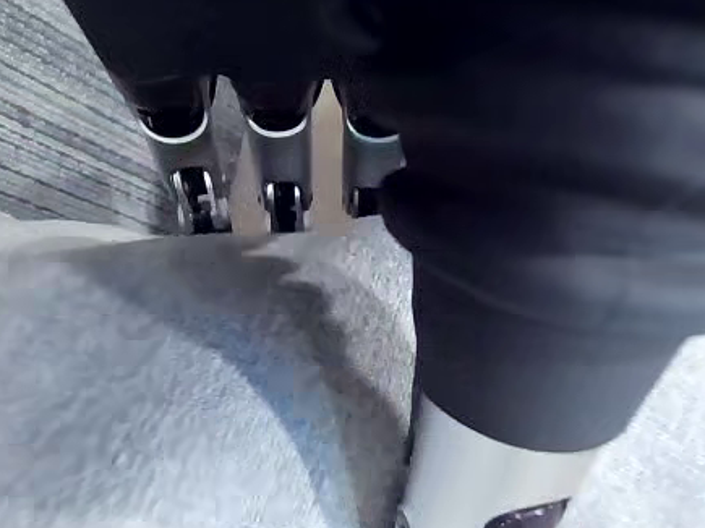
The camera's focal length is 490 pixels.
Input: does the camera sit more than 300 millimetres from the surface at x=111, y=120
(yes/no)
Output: yes
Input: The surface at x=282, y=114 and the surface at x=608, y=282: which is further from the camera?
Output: the surface at x=282, y=114
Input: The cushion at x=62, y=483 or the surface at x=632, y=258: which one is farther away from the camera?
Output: the cushion at x=62, y=483
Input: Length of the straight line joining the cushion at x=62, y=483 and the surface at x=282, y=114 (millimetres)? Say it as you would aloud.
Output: ninety-five millimetres
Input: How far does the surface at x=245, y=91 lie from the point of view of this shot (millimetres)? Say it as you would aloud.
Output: one hundred sixteen millimetres
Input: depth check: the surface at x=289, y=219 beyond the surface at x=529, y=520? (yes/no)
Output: yes
